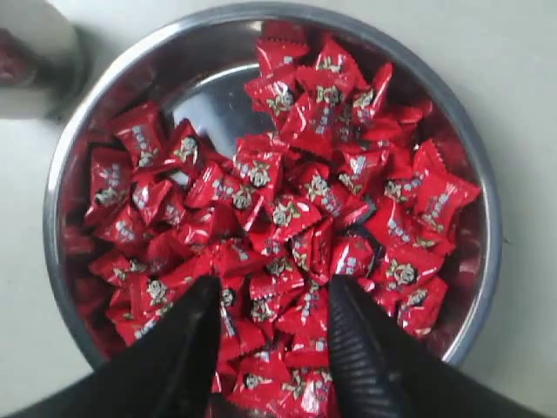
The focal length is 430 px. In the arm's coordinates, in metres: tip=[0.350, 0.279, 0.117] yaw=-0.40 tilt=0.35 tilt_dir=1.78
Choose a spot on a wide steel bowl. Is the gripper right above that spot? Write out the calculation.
Wide steel bowl: pixel (194, 64)
Spot straight below the gripper: (315, 237)
Gap right in the picture ≈ -0.072 m
Gap up in the picture ≈ 0.093 m
Picture right, in the arm's axes = (cos(yaw), sin(yaw)) = (cos(-0.40), sin(-0.40)) = (0.921, -0.389)
Picture up, in the arm's axes = (-sin(yaw), cos(yaw)) = (0.389, 0.921)
Move = gap right × picture right + gap up × picture up = -0.072 × (0.921, -0.389) + 0.093 × (0.389, 0.921) = (-0.030, 0.114) m
New position = tip + move = (0.350, 0.279) + (-0.030, 0.114) = (0.320, 0.393) m
Distance to move = √((-0.030)² + 0.114²) = 0.118 m
Lined up (within 0.02 m)? 0.118 ≥ 0.02, so no
